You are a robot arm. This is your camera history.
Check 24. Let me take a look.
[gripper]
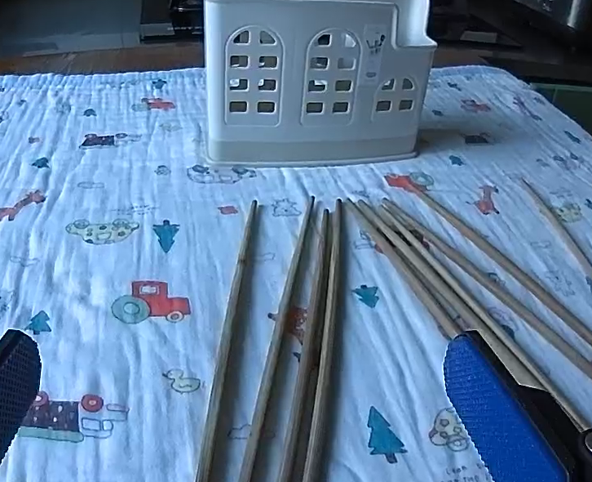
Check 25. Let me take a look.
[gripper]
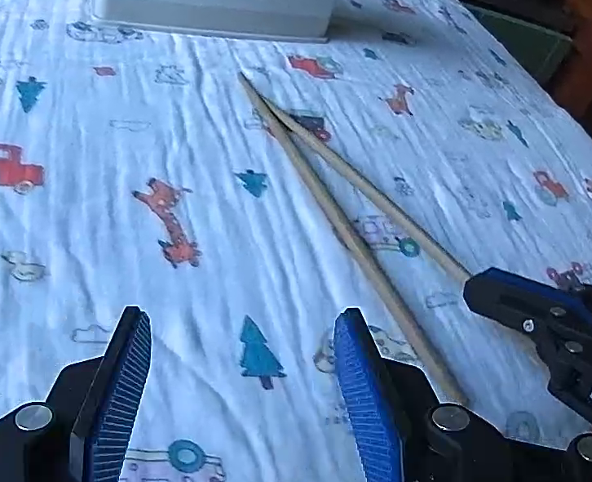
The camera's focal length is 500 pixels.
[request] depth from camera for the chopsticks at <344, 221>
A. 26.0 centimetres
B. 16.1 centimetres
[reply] A. 26.0 centimetres
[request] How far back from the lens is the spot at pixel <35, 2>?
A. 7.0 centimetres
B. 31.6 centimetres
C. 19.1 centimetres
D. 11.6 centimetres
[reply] B. 31.6 centimetres
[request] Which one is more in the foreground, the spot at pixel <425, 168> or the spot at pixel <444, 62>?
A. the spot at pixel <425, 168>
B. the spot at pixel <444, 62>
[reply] A. the spot at pixel <425, 168>
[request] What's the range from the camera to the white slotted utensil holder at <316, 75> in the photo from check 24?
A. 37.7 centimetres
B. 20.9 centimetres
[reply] A. 37.7 centimetres
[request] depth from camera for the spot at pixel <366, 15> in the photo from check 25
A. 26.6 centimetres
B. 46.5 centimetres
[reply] B. 46.5 centimetres
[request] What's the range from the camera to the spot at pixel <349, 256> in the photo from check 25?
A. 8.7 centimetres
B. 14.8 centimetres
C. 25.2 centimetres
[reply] C. 25.2 centimetres
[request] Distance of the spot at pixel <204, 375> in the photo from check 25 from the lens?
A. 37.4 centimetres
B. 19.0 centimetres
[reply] B. 19.0 centimetres
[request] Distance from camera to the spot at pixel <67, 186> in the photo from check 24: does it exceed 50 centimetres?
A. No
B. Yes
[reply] A. No
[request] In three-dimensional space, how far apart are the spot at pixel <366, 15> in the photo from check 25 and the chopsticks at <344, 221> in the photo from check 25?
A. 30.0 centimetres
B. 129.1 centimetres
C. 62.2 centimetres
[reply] A. 30.0 centimetres
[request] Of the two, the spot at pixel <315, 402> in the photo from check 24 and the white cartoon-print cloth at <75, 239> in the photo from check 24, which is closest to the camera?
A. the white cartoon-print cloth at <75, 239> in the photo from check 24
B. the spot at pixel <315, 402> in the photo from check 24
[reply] B. the spot at pixel <315, 402> in the photo from check 24
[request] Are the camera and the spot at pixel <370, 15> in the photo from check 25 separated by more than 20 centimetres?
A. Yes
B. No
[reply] A. Yes
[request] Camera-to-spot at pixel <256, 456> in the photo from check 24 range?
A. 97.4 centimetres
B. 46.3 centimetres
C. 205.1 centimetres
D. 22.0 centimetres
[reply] D. 22.0 centimetres
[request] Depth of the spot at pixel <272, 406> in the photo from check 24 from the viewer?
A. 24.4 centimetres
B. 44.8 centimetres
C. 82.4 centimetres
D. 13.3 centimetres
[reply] A. 24.4 centimetres
